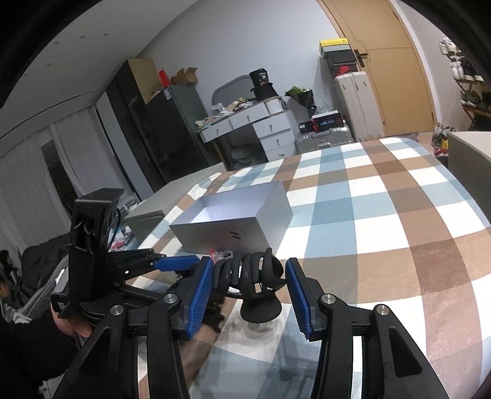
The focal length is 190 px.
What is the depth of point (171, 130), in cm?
196.0
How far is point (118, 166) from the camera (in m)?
2.714
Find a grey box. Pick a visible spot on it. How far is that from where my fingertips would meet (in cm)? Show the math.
Where the fingertips would meet: pixel (252, 264), depth ~ 12.9 cm
Grey box: pixel (248, 219), depth ~ 21.9 cm
Forward = object depth - fingertip depth = 21.9 - 12.9 = 9.0 cm
Right of the fingertips ~ -0.4 cm
Down from the fingertips ~ -2.9 cm
Distance = sqrt(forward**2 + right**2 + down**2) = sqrt(9.0**2 + (-0.4)**2 + (-2.9)**2) = 9.5 cm
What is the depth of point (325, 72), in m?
1.466
